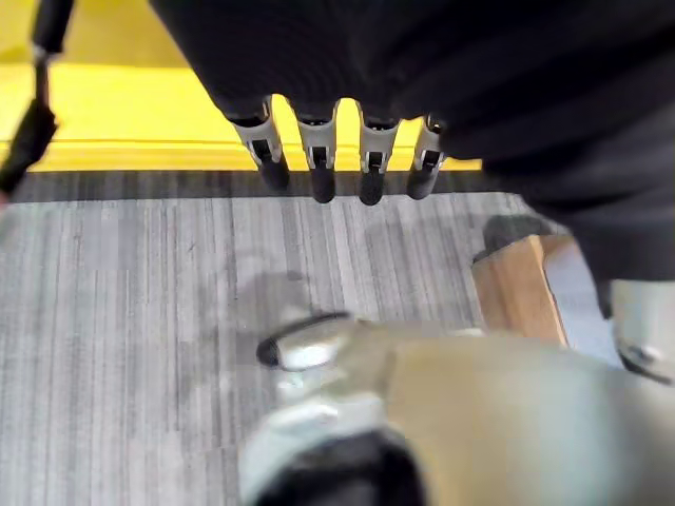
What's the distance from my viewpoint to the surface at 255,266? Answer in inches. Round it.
24 in.

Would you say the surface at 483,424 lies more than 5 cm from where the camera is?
Yes.

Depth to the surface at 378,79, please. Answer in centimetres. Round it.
7 cm.

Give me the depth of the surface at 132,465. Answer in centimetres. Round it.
48 cm.

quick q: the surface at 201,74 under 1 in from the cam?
No.

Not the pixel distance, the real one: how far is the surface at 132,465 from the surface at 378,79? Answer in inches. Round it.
24 in.

